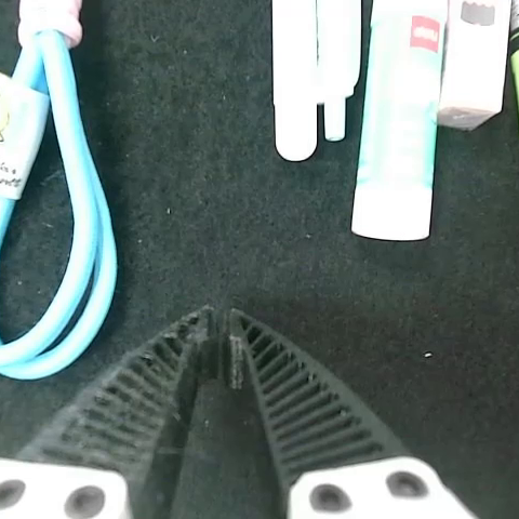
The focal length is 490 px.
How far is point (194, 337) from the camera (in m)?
0.119
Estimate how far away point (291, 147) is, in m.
0.142
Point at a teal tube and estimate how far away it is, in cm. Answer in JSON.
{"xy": [402, 130], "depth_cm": 13.5}
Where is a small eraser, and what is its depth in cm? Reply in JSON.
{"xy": [471, 65], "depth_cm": 13.8}
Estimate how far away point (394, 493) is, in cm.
7.6
